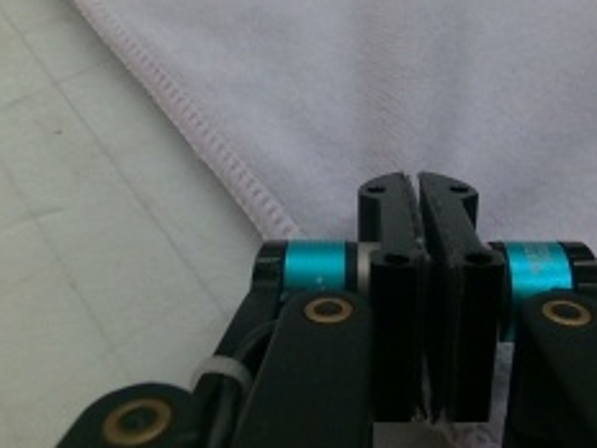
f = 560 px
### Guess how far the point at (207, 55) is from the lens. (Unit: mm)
Roughly 142 mm.

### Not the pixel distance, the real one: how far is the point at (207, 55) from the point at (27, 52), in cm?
That's roughly 5.0 cm.

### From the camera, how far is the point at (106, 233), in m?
Looks like 0.124 m.

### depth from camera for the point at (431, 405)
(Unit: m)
About 0.085 m.

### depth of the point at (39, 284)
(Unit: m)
Looks like 0.118 m.

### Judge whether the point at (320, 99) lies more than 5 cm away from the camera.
Yep

